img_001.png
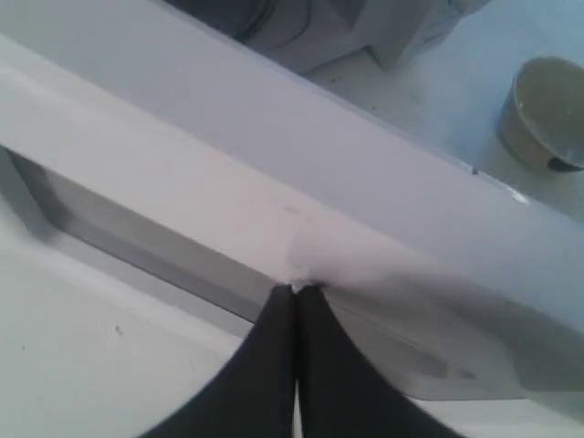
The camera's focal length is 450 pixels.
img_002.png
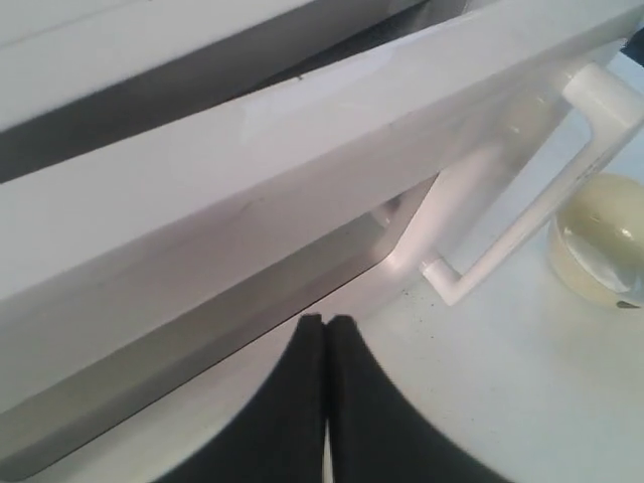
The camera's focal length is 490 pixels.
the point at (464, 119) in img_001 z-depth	466 millimeters
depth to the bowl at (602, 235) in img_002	442 millimeters
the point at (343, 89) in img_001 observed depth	440 millimeters
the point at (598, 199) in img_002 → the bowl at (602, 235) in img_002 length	34 millimeters
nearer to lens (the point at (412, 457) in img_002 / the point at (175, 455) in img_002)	The point at (412, 457) in img_002
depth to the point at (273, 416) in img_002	75 millimeters
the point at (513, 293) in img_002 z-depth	418 millimeters
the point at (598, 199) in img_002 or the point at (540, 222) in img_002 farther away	The point at (598, 199) in img_002
